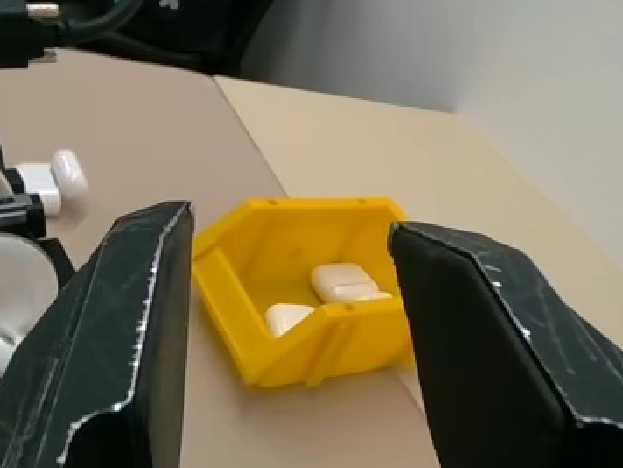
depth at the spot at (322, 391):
0.46 m
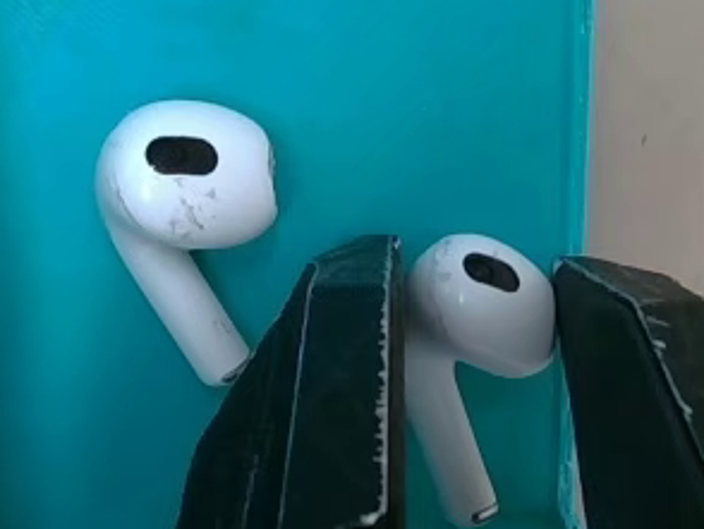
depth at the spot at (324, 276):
0.09 m
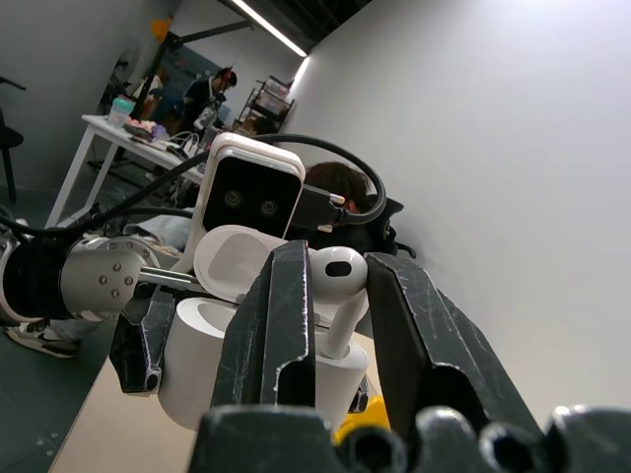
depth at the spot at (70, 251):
0.26 m
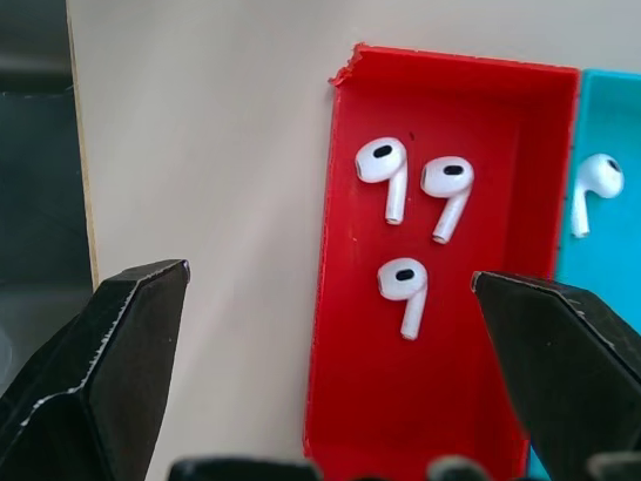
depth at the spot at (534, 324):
0.08 m
